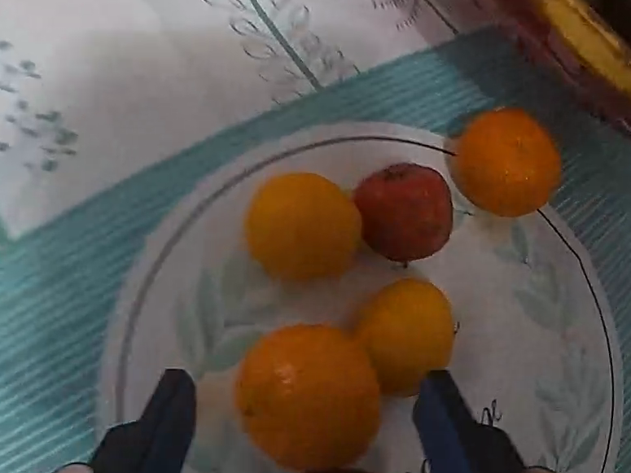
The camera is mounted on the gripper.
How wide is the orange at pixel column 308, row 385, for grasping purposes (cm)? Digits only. 3.8
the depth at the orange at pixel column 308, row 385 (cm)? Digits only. 12.1
